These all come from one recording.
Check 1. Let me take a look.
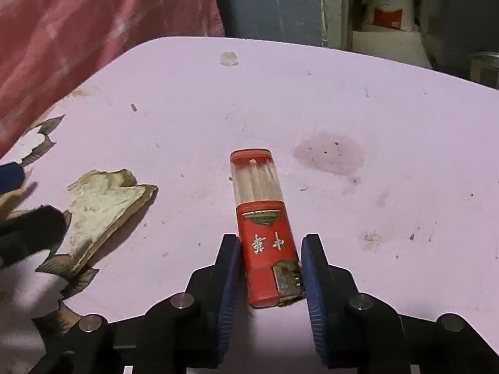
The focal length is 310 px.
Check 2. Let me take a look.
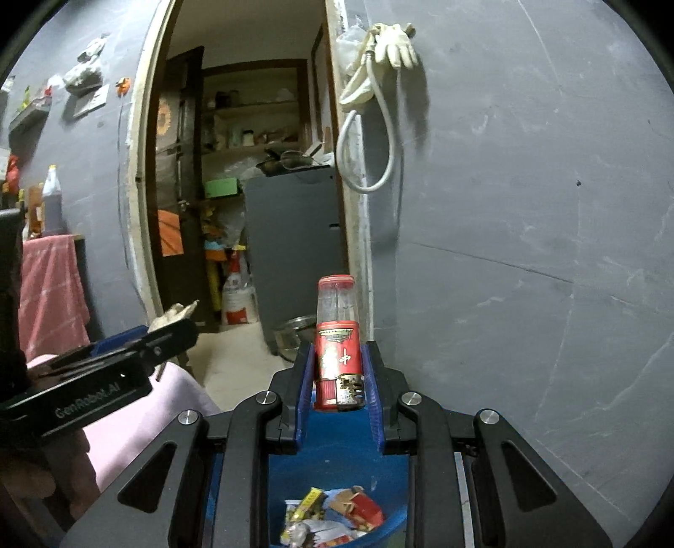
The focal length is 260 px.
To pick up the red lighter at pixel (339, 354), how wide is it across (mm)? 22
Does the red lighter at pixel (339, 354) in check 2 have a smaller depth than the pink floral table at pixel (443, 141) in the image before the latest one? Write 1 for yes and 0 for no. 1
